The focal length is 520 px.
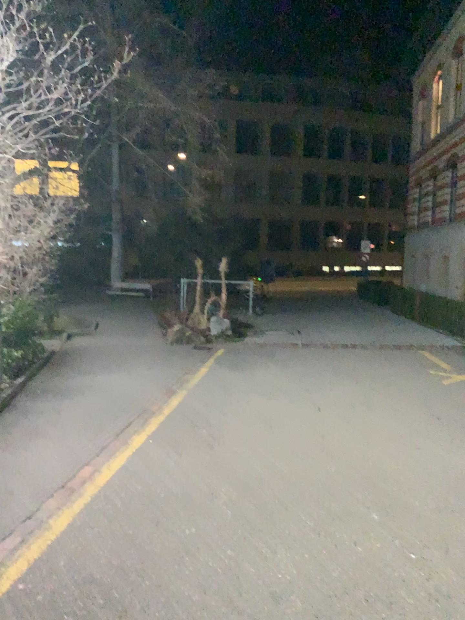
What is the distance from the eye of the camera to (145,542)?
3.03m

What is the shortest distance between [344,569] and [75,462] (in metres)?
2.42

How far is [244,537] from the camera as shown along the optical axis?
10.1 feet

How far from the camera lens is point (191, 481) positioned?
390 centimetres

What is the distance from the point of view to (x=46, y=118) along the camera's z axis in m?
4.34

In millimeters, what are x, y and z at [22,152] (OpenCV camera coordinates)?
(-1831, -1315, 4504)

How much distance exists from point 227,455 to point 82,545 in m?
1.66

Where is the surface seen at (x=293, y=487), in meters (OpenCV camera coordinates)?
(0.45, 1.35, 3.79)

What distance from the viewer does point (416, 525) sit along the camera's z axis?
126 inches

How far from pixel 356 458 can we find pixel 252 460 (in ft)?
2.90

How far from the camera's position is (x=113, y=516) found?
11.0 ft

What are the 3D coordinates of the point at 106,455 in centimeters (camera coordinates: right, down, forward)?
(-107, 131, 443)

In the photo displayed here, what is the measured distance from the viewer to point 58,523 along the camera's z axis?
10.7ft

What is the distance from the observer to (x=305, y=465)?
420 cm

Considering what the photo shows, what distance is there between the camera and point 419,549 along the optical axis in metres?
2.92
